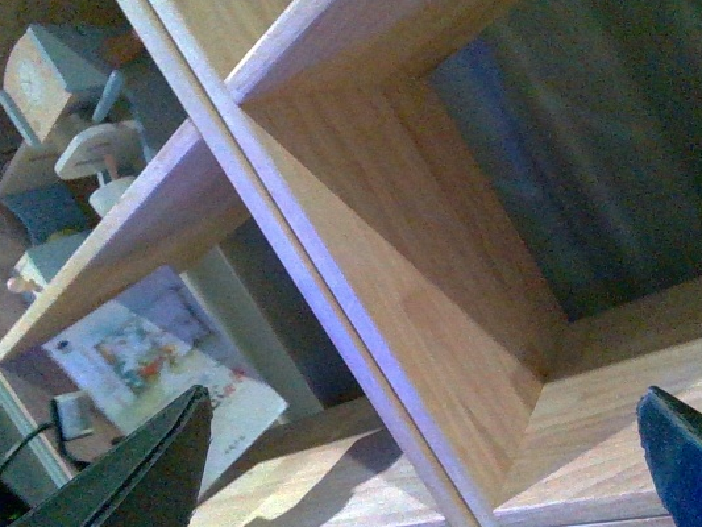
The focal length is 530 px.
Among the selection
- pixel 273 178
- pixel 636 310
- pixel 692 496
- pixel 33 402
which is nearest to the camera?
pixel 692 496

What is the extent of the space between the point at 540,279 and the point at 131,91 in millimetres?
464

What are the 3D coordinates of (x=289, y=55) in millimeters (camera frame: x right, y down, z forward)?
(-36, -121, 314)

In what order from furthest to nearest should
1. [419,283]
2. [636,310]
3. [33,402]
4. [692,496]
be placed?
[33,402] → [636,310] → [419,283] → [692,496]

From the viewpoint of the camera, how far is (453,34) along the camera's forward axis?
0.480 meters

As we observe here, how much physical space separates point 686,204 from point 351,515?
1.630 feet

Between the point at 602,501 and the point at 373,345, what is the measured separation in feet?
0.551

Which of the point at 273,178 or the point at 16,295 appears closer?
the point at 273,178

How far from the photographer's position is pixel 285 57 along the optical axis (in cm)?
31.3

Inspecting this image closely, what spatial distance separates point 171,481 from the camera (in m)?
0.083

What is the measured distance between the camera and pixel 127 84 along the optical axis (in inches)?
20.27

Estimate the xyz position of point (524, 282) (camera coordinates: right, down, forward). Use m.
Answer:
(0.183, 0.020, 0.542)

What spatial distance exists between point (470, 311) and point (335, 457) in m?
0.304

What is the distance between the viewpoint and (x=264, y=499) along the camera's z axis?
643 millimetres

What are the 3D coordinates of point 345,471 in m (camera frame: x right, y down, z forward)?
(-0.006, 0.233, 0.577)

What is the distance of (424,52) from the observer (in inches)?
18.80

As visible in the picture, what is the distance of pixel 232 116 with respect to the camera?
1.107 ft

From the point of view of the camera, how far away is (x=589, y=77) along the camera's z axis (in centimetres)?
59.2

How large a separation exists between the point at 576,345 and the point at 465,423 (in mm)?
220

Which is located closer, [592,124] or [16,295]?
[592,124]

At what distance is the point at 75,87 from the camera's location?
51.0cm

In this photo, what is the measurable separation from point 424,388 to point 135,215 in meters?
0.280

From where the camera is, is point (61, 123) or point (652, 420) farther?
point (61, 123)
